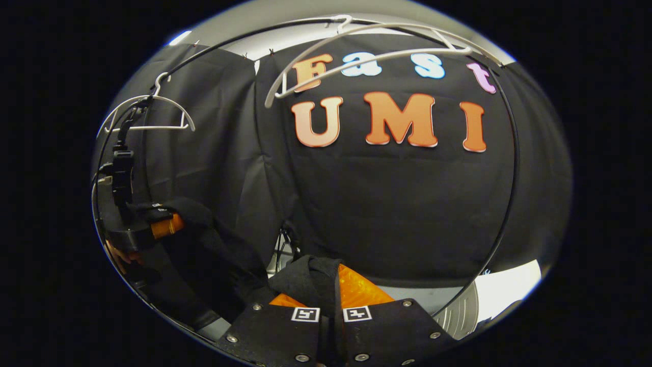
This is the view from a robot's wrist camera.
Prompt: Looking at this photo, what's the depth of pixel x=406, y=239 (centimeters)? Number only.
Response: 79.4

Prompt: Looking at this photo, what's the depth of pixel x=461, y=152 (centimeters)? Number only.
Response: 61.3

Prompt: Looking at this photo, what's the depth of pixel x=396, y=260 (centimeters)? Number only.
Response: 83.1

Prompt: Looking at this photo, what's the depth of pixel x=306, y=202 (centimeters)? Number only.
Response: 103.1

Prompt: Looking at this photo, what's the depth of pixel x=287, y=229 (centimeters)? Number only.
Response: 96.5

